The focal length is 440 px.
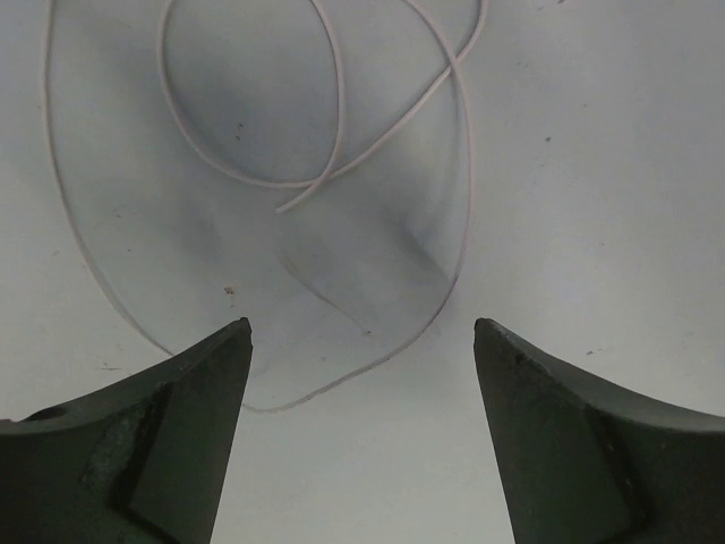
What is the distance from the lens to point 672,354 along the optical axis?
174mm

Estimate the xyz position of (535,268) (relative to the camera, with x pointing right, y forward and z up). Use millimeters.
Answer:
(62, 161, 3)

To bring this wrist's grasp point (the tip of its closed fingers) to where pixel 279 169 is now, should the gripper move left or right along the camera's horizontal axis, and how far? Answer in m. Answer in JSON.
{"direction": "left", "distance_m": 0.028}

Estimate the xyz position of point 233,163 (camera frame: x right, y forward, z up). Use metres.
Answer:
(-0.045, 0.150, 0.038)

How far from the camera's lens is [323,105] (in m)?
0.14

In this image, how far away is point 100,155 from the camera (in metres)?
0.15

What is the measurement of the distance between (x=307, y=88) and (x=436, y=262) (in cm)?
7.3

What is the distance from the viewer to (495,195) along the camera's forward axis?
15.0 centimetres

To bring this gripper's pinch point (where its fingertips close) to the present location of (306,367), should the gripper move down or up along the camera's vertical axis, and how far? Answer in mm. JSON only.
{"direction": "down", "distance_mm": 21}

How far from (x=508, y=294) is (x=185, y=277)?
4.84 inches

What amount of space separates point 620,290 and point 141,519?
0.16 metres

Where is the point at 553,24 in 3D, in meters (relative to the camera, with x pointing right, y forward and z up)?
(0.055, 0.128, 0.073)

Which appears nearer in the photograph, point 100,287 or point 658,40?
point 658,40

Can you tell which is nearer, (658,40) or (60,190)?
(658,40)

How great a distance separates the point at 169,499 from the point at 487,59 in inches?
5.55

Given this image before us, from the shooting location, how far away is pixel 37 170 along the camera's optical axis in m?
0.15

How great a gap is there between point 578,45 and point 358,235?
90 millimetres

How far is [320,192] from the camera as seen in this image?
15.3 centimetres

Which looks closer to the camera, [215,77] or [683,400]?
[215,77]

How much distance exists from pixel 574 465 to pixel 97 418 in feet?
0.27

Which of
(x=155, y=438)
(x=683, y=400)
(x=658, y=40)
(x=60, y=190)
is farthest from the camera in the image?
(x=683, y=400)

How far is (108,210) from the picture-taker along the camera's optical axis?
159 mm

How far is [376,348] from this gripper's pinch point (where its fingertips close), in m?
0.03

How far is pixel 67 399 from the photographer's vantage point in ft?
0.65

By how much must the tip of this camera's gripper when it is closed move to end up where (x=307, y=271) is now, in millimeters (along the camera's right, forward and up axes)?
(-20, 16, 19)

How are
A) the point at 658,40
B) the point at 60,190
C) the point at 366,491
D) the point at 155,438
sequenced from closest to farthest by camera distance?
the point at 155,438, the point at 658,40, the point at 60,190, the point at 366,491

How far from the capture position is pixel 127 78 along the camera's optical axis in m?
0.14
